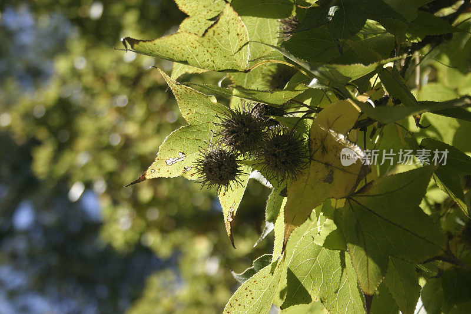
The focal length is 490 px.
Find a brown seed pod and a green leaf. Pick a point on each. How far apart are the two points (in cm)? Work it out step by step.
Brown seed pod: at (283, 155), depth ≈ 29.7 cm
Green leaf: at (324, 165), depth ≈ 27.9 cm
Difference across the image ≈ 2.3 cm
Depth difference = 29.7 - 27.9 = 1.8 cm
Straight-line distance = sqrt(difference across the image^2 + depth difference^2) = sqrt(2.3^2 + 1.8^2) = 2.9 cm
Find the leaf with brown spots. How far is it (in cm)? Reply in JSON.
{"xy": [233, 201], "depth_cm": 33.5}
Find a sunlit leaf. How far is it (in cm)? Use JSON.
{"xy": [322, 277], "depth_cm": 33.3}
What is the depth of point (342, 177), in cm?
26.9
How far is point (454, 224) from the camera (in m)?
0.405
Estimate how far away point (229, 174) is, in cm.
32.0
